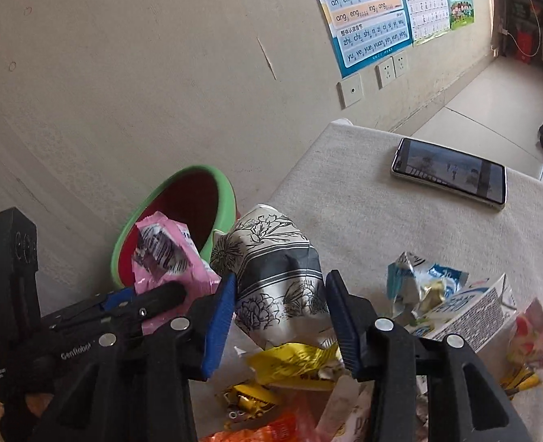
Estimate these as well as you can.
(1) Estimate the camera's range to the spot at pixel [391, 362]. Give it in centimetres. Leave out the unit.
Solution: 5.6
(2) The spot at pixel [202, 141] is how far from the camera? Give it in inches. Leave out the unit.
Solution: 20.4
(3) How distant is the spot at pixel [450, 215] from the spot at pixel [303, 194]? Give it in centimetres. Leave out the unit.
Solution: 19.0
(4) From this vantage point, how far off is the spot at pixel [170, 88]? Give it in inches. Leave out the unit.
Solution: 16.3
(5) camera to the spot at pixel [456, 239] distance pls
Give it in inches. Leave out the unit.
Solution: 8.3
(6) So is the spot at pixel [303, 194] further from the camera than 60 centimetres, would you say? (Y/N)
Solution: N
